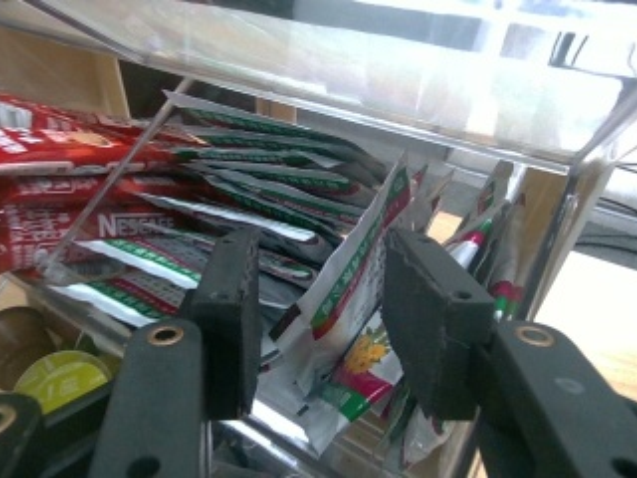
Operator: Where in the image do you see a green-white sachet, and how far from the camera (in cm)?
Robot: x=353, y=289, 12.0 cm
